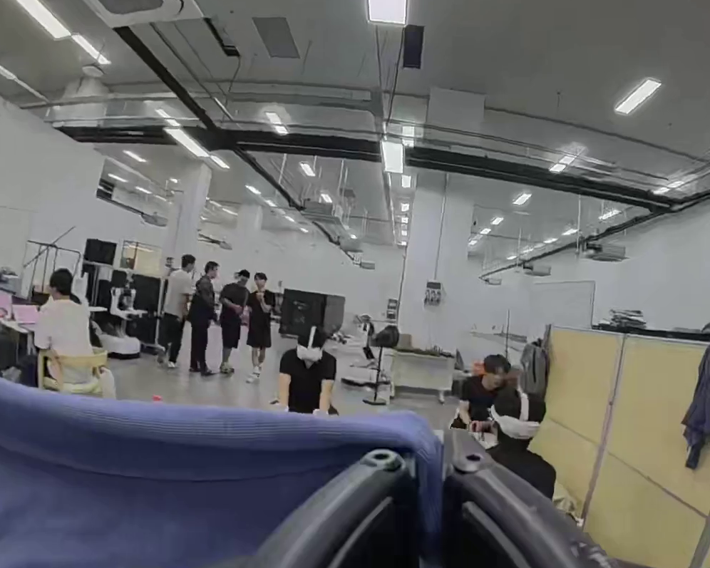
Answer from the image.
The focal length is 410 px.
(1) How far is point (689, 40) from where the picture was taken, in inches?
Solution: 131.6
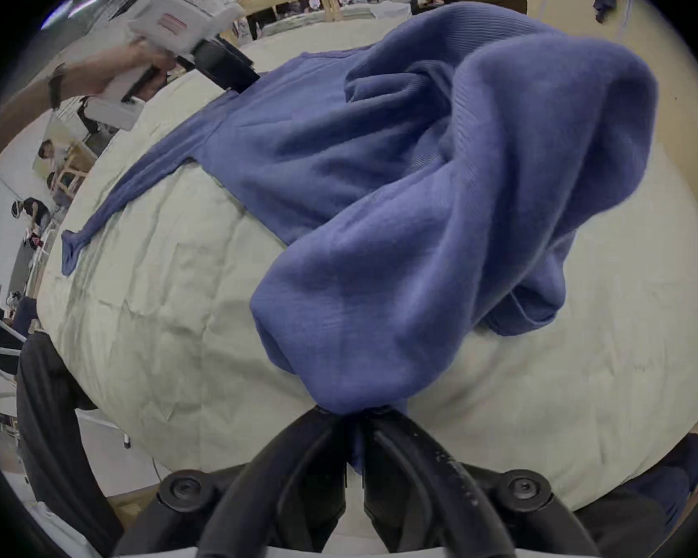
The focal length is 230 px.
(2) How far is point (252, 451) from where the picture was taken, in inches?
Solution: 3.4
